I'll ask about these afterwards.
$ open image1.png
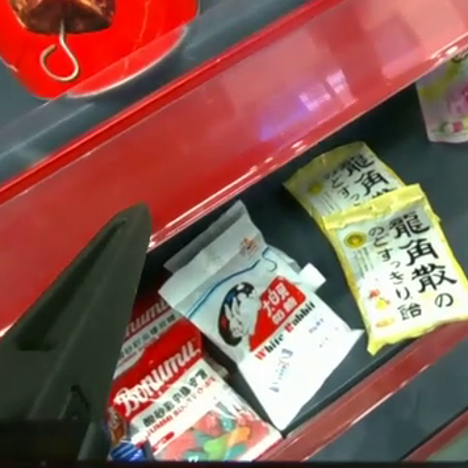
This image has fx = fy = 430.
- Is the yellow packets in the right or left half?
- right
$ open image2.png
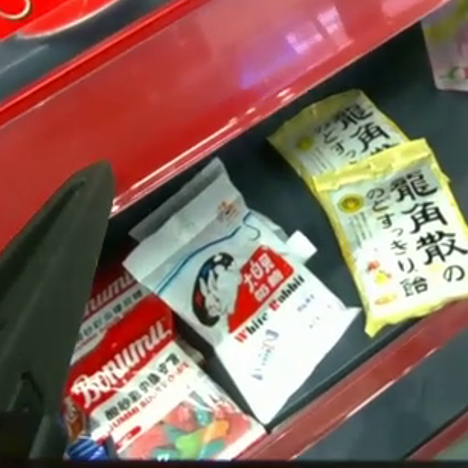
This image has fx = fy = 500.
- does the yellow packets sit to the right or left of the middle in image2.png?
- right
